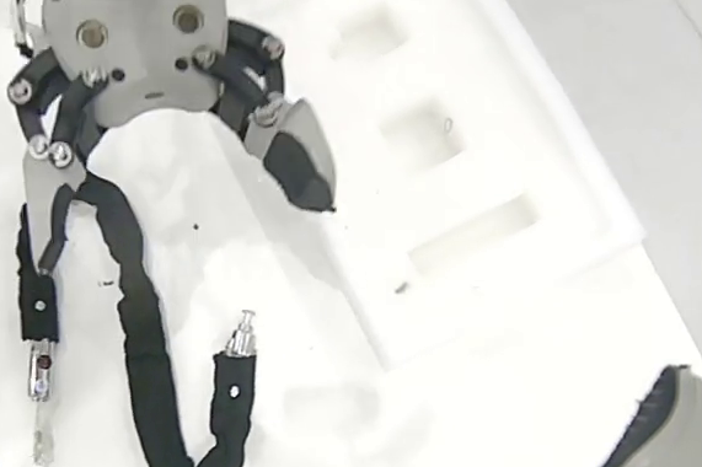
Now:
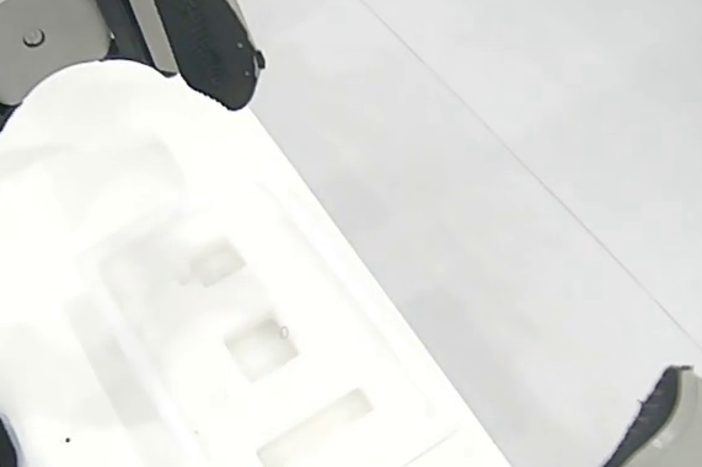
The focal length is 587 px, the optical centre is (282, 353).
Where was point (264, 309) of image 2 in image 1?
[427, 96]
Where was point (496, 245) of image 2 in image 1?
[608, 78]
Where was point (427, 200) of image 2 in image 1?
[538, 17]
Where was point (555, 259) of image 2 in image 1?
[670, 102]
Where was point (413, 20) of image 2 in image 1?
out of view
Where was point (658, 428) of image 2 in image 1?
on the gripper
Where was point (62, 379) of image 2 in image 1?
[190, 158]
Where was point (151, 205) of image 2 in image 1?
out of view
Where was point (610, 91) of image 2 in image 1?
out of view
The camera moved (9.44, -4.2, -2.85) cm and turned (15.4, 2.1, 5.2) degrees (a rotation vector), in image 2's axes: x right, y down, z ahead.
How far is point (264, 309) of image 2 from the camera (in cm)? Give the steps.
Match in image 1: (427, 96)
Lens distortion: small
With the camera's turn undone = (427, 96) rotated by (-15.4, -2.1, -5.2) degrees = (379, 259)
Shift in x = 379 - 264 = 115 px
Pixels from centre = 379 - 282 = 97 px
Depth = (focal length * move right - pixels from centre * move ahead) / shift = (587 * 9.44 - 97 * (-2.85)) / 115 = (5541.28 - (-276.45)) / 115 = 5817.73 / 115 = 50.6 cm
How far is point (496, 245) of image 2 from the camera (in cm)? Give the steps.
Match in image 1: (608, 78)
Lens distortion: too large to triangulate
Estimated depth ≈ 128.0 cm
